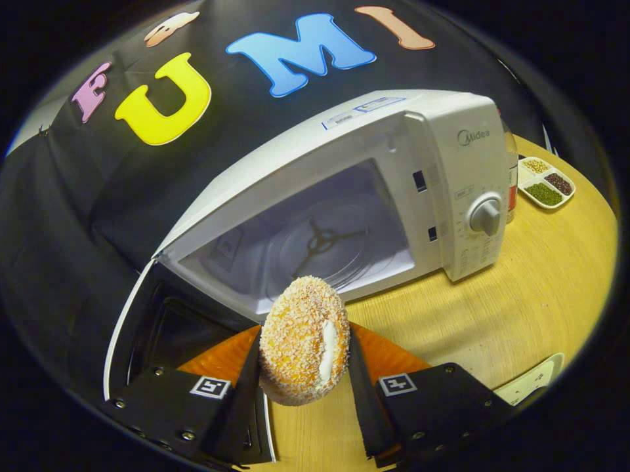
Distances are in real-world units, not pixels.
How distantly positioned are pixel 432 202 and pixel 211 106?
1.893 feet

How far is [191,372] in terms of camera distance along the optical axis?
6.6 cm

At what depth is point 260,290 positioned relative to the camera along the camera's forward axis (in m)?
0.352

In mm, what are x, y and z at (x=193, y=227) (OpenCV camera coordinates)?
(-129, -11, 198)

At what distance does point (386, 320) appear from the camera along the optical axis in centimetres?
26.5

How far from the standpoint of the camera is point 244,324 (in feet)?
0.944

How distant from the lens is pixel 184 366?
7.0 centimetres

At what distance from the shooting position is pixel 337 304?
0.428 feet

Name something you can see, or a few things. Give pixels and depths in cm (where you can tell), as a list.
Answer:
- glass plate (334, 249)
- microwave (379, 151): 15.6 cm
- bun (304, 341): 10.5 cm

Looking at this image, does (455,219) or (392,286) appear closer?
(455,219)

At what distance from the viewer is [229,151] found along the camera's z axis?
0.507 metres

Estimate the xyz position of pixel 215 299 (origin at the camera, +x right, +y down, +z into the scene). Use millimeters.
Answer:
(-142, 103, 264)

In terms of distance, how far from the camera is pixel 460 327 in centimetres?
19.8

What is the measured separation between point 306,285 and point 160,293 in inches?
7.17

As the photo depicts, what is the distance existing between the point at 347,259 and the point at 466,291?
0.634 feet

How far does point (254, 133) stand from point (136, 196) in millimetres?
452

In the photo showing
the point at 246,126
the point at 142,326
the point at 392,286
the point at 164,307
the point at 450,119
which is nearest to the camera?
the point at 450,119

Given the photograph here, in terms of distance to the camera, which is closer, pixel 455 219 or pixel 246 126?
pixel 455 219
